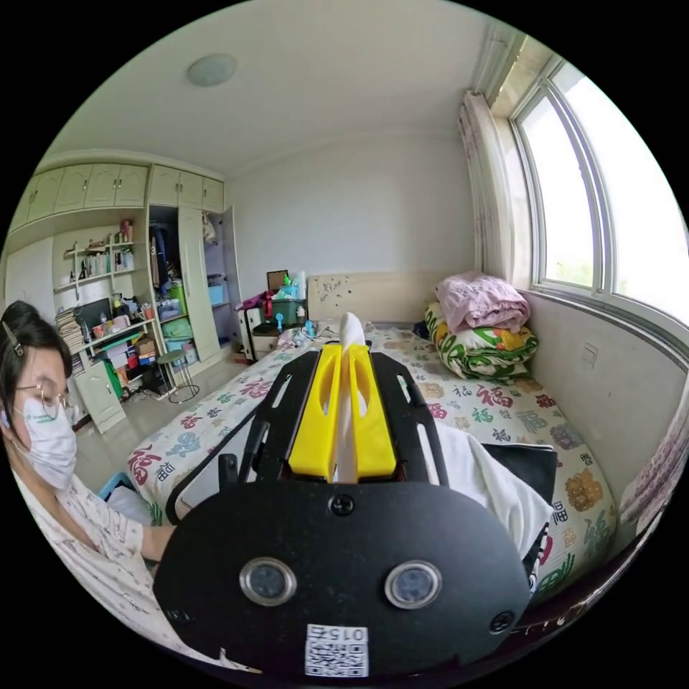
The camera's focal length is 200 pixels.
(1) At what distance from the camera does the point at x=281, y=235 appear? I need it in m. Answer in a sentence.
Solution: It's 3.66 metres away.
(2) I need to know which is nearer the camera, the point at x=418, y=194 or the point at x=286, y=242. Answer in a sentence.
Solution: The point at x=418, y=194 is nearer the lens.
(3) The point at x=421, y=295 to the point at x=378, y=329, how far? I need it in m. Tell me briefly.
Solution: Straight line: 0.97 metres.
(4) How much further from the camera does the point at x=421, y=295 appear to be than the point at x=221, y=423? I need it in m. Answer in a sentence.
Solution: The gap is 1.98 metres.
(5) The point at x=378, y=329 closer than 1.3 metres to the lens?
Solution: no
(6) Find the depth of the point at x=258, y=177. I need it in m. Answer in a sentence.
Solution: That's 3.30 metres.
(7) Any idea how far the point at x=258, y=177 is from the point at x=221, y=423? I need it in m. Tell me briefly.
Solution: About 4.88 metres.
